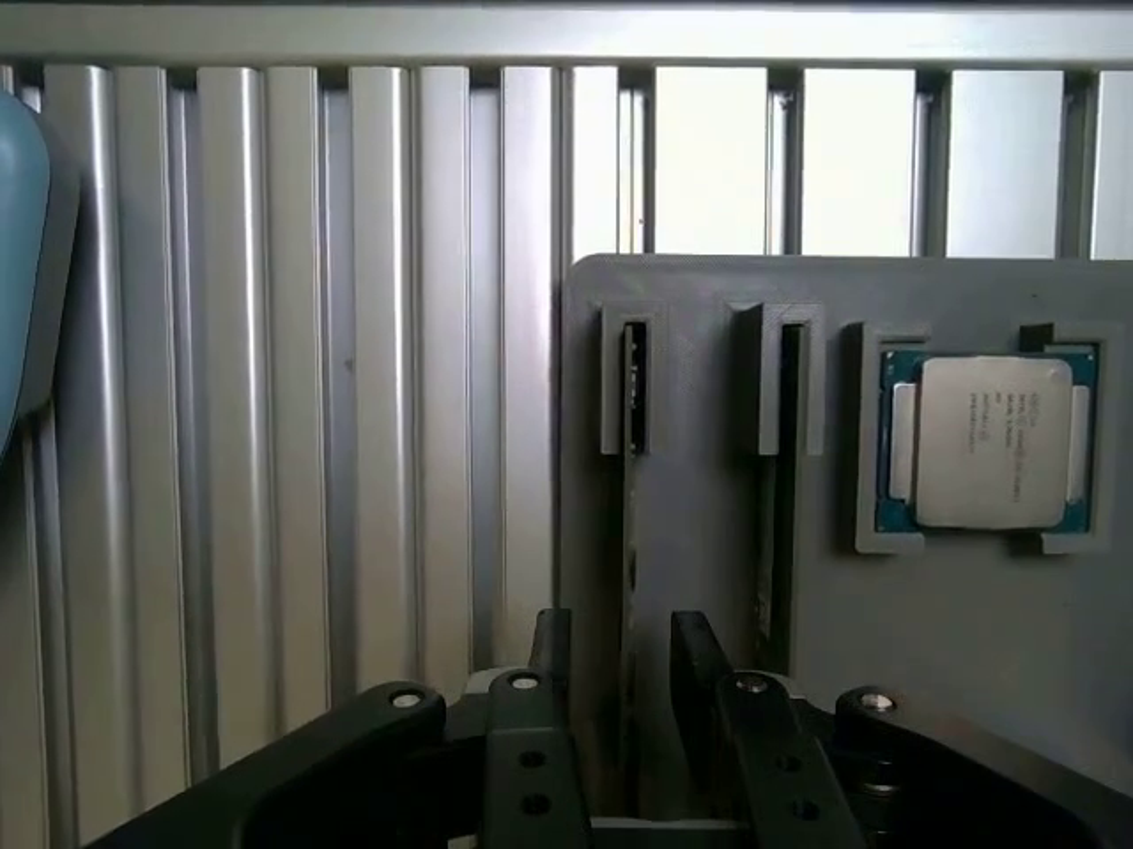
- Checking: how far is the processor chip seen at (994, 423) from the grey holder block seen at (875, 336)? Report lengths in mm. Answer in a sentence.
- Taking depth into account, the processor chip seen at (994, 423) and the grey holder block seen at (875, 336) are 35 millimetres apart.
- Determine the physical width of the processor chip seen at (994, 423). Report lengths in mm. Answer in a sentence.
- The processor chip seen at (994, 423) measures 37 millimetres across.
